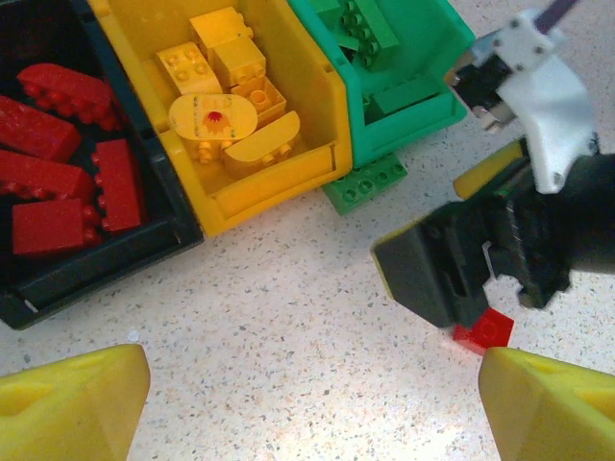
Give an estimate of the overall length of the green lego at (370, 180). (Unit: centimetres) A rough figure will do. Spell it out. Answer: Six centimetres
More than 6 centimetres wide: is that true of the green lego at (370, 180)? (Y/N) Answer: N
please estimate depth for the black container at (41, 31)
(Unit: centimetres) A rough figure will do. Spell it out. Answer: Twenty-four centimetres
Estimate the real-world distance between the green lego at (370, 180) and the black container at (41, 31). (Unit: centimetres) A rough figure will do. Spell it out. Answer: Twenty-four centimetres
